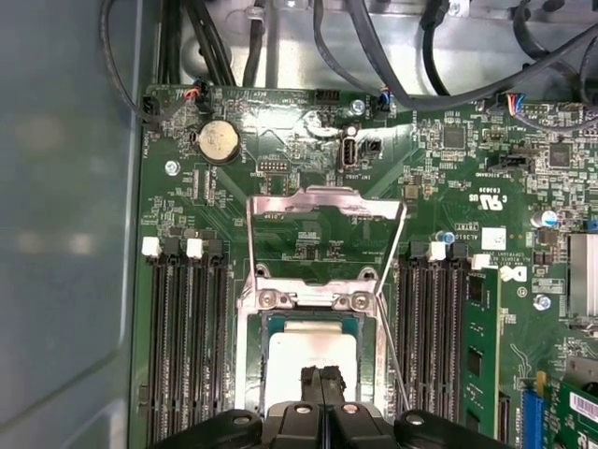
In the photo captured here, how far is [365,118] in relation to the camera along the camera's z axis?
0.636ft

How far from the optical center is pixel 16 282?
10.7 centimetres

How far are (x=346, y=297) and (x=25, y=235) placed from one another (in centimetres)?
13.4

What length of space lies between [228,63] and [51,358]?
16.4 cm

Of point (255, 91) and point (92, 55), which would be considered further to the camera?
point (255, 91)

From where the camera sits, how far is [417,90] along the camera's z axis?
0.209 m

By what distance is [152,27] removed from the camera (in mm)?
199

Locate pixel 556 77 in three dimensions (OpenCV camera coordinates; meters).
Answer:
(0.149, -0.087, 0.210)

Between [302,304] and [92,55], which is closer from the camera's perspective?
[92,55]

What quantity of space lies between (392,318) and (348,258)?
3.8cm

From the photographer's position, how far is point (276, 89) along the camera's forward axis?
19.3 cm

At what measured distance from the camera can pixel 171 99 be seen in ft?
0.627

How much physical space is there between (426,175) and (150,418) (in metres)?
0.187

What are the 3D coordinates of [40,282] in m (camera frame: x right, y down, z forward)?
(-0.083, 0.018, 0.118)

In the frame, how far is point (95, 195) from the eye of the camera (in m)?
0.151

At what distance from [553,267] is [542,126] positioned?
2.89 inches

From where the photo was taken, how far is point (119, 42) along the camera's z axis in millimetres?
166

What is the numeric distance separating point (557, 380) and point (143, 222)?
21.5 centimetres

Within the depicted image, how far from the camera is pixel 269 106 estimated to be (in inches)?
7.59

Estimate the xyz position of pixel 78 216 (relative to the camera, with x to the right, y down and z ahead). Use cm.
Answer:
(-8.3, -0.4, 13.9)

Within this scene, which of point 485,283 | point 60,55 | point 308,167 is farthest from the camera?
point 308,167

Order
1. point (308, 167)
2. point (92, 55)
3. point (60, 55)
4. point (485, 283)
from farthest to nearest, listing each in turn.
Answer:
point (308, 167) → point (485, 283) → point (92, 55) → point (60, 55)
